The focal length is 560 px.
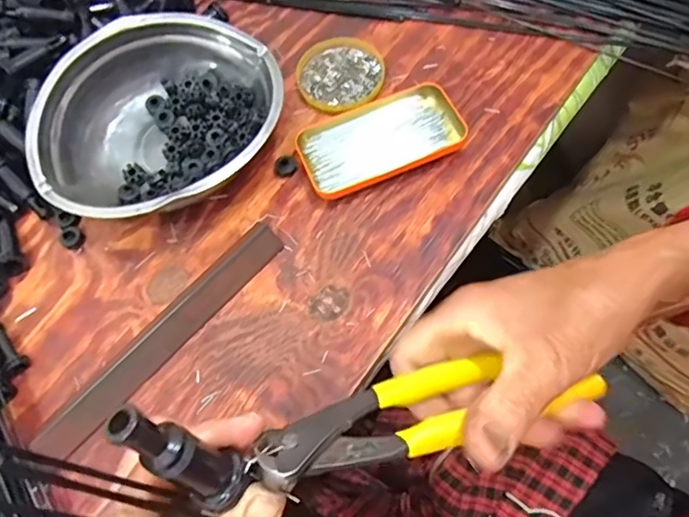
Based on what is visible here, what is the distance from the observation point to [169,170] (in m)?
0.507

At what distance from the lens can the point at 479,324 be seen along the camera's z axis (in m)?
0.263

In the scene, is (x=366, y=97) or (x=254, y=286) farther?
(x=366, y=97)

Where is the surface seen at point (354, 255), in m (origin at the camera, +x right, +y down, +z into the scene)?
(0.008, -0.003, 0.469)

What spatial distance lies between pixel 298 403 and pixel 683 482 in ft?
3.345

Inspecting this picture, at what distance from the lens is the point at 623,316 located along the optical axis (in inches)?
9.66

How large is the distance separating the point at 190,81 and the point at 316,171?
6.24 inches

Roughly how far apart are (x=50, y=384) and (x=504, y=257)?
0.933 meters

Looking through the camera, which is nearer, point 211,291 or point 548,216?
point 211,291

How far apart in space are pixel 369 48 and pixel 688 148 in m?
0.695

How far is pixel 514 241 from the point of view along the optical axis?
1.242 meters

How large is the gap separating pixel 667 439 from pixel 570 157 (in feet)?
2.067

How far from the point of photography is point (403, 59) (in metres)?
0.555

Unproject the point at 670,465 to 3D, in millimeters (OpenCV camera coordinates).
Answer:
(643, 408, 1099)

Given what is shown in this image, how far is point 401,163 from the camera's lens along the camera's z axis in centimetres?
50.6

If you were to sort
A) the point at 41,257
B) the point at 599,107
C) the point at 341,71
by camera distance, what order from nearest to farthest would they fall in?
the point at 41,257, the point at 341,71, the point at 599,107

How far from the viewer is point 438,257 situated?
46.1 cm

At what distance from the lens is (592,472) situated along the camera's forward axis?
0.524 metres

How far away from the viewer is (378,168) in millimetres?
506

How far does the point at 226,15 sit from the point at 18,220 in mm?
290

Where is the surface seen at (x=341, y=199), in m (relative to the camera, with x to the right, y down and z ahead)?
(-0.003, -0.052, 0.493)

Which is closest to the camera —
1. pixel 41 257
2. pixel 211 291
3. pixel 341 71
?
pixel 211 291
